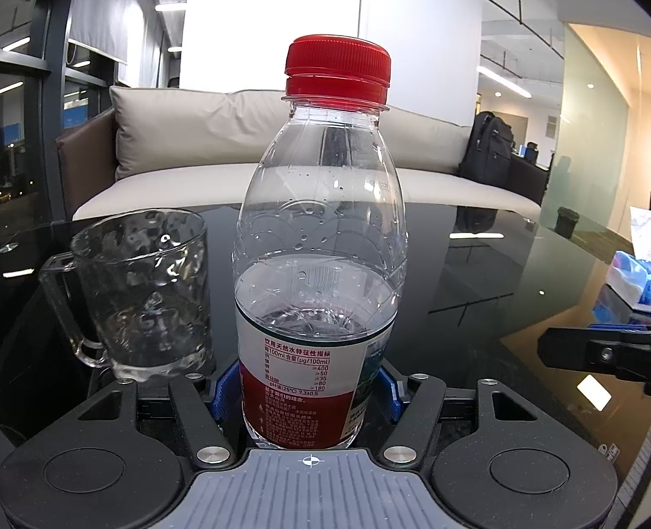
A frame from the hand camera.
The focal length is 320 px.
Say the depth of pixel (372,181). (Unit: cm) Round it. Roughly 9 cm.
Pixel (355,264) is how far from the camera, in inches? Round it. 4 in.
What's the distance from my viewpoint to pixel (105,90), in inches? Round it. The depth is 86 in.
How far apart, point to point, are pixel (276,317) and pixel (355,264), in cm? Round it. My estimate is 3 cm.
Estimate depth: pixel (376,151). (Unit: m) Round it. Its depth is about 0.09 m.
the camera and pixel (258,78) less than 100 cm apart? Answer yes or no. No
